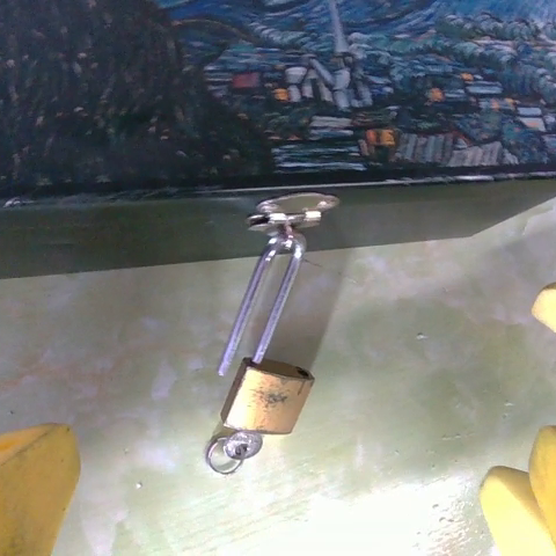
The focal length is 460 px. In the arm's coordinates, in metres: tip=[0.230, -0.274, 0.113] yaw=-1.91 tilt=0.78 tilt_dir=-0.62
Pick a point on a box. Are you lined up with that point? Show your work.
Box: pixel (108, 133)
Spot straight below the gripper: (248, 404)
Error right in the picture ≈ -0.047 m
Error up in the picture ≈ 0.066 m
Picture right, in the arm's axes = (cos(yaw), sin(yaw)) = (cos(-1.91), sin(-1.91)) = (-0.333, -0.943)
Picture up, in the arm's axes = (-sin(yaw), cos(yaw)) = (0.943, -0.333)
Move = error right × picture right + error up × picture up = -0.047 × (-0.333, -0.943) + 0.066 × (0.943, -0.333) = (0.078, 0.022) m
New position = tip + move = (0.230, -0.274) + (0.078, 0.022) = (0.308, -0.252) m
Length of the move = √(0.078² + 0.022²) = 0.081 m
Lined up (within 0.02 m)? 0.081 ≥ 0.02, so no
